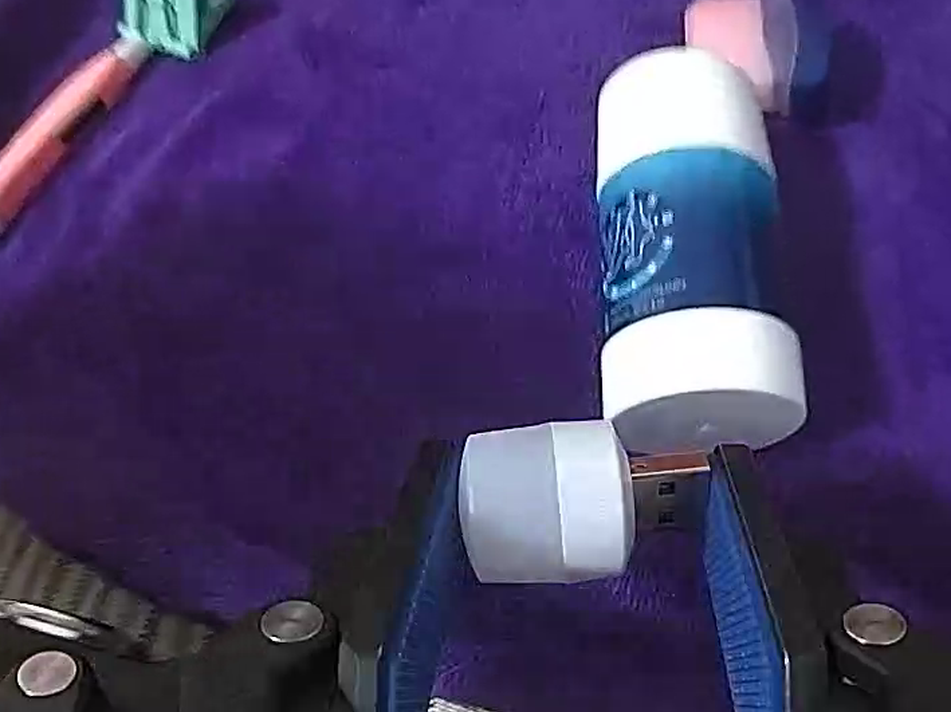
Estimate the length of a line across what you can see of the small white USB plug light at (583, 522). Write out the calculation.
Physical size ≈ 2.2 cm
Endpoints: (582, 421), (585, 579)
Apparent size = √((585 − 582)² + (579 − 421)²) = 158 px
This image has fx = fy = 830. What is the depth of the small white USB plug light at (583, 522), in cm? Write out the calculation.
Depth = focal length × physical size / apparent size = 830 × 2.2 / 158 = 11.6 cm
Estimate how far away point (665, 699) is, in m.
0.124
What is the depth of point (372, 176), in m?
0.201
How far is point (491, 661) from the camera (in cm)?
13.3
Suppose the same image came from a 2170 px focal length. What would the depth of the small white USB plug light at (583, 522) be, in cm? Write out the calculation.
Depth = focal length × physical size / apparent size = 2170 × 2.2 / 158 = 30.2 cm
